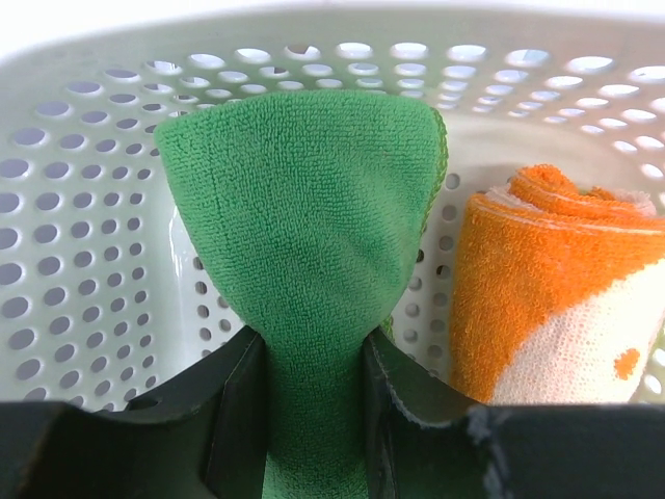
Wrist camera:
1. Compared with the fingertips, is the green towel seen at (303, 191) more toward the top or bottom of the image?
Top.
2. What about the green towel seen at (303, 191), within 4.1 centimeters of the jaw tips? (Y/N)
N.
